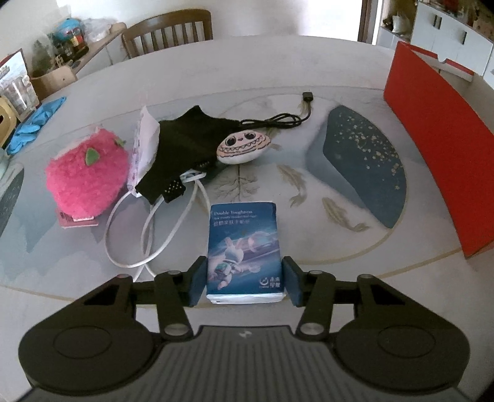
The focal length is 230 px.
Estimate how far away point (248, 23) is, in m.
0.916
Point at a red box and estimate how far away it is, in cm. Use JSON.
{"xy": [438, 138], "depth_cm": 19.1}
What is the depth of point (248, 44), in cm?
43.1
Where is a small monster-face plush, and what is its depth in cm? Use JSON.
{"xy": [244, 145], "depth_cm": 20.5}
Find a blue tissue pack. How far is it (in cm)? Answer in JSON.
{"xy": [244, 247], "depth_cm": 14.0}
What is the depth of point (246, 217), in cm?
15.3
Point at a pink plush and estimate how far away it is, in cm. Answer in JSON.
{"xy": [86, 179], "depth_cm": 16.3}
